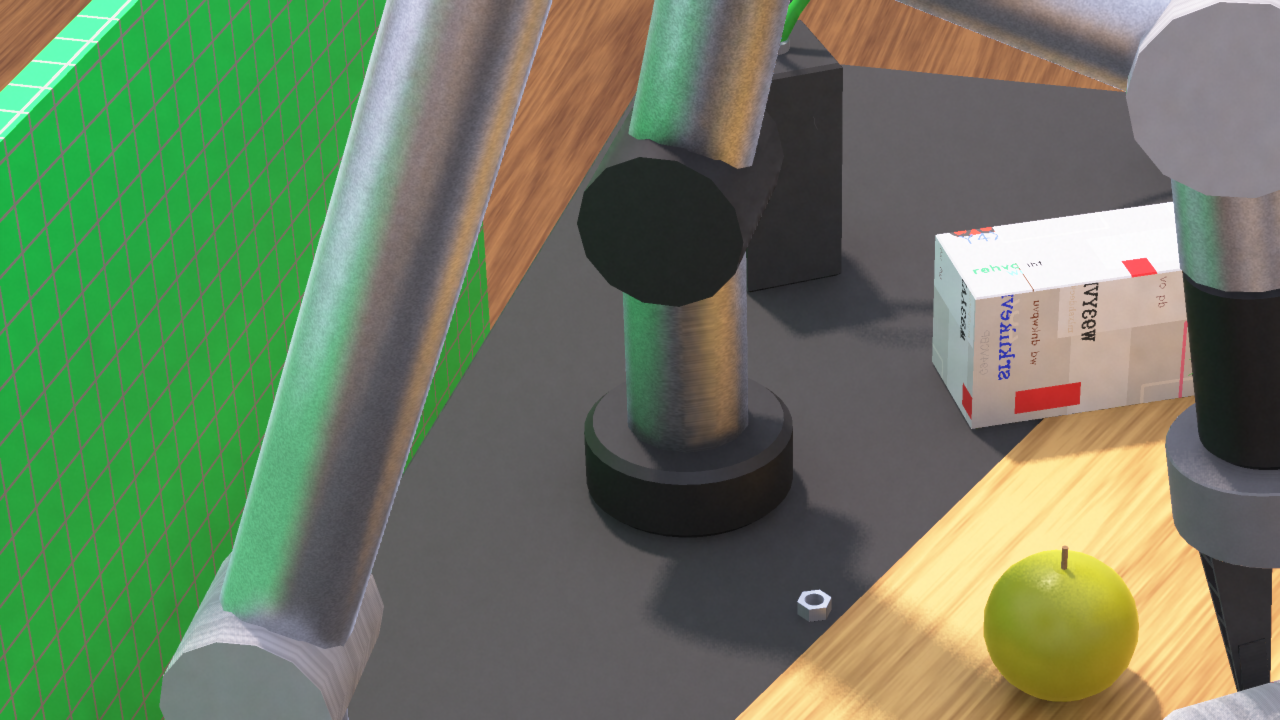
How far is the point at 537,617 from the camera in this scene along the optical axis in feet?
4.17

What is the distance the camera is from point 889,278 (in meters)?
1.50

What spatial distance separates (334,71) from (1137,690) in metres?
0.58

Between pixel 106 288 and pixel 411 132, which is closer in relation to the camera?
pixel 411 132

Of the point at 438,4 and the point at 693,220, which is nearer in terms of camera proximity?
the point at 438,4

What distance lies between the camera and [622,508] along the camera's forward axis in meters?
1.32

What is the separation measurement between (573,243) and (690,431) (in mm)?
259

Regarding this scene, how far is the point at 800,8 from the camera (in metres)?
1.45

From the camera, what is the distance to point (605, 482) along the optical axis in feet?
4.33

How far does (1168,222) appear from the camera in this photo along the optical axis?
55.04 inches

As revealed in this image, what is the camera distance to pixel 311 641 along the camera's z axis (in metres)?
1.06

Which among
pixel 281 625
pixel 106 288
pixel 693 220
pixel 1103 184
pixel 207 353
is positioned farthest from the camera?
pixel 1103 184

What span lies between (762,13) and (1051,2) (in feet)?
1.11

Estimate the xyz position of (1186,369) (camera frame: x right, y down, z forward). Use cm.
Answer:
(25.5, 0.4, 139.2)

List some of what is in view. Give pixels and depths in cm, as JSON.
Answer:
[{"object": "nut", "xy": [814, 605], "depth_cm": 127.2}]

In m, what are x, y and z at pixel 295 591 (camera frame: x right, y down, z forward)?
(-0.120, 0.081, 1.040)

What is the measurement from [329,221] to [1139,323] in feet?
1.70

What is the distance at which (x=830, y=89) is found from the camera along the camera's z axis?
1.45 m
